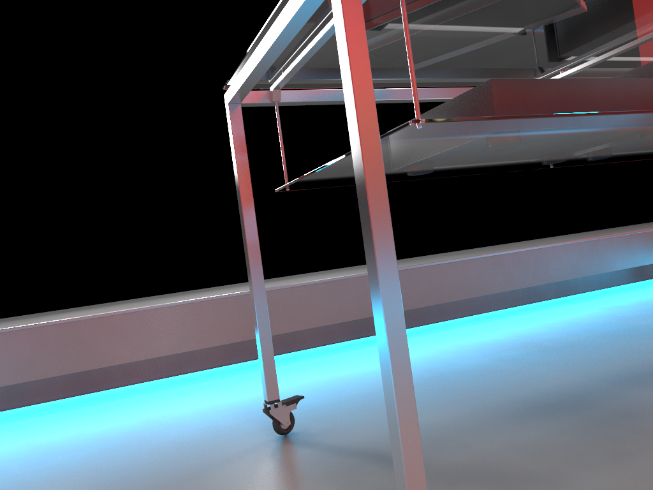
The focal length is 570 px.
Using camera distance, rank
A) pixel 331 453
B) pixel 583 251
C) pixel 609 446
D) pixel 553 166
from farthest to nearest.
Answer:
pixel 583 251 → pixel 553 166 → pixel 331 453 → pixel 609 446

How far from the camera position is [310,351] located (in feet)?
6.59

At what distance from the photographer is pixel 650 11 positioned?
0.98 m

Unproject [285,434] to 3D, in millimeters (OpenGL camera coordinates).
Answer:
(-80, -367, -1098)

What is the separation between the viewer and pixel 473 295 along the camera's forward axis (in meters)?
2.11

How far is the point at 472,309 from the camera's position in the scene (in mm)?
2347

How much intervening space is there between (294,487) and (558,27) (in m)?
0.90

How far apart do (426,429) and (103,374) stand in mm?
1183

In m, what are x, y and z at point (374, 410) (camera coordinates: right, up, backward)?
(0.10, -0.35, -1.19)

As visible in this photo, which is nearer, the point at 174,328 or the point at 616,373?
the point at 616,373

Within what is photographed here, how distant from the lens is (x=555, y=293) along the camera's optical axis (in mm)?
2519

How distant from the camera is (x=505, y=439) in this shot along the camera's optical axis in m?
0.93

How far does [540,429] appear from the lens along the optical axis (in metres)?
0.95

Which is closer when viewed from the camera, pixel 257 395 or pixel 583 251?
pixel 257 395

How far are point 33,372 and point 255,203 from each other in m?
1.31

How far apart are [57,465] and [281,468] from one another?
487 millimetres

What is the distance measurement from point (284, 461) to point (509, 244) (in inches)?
89.7

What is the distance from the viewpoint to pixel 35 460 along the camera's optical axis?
116 centimetres

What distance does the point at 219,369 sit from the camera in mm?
1900

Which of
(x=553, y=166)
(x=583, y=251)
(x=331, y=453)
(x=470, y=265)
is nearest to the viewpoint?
(x=331, y=453)

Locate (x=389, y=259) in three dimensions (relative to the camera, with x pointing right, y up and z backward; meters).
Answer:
(0.07, -0.02, -0.60)

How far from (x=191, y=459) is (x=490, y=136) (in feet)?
2.51

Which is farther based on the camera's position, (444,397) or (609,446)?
(444,397)
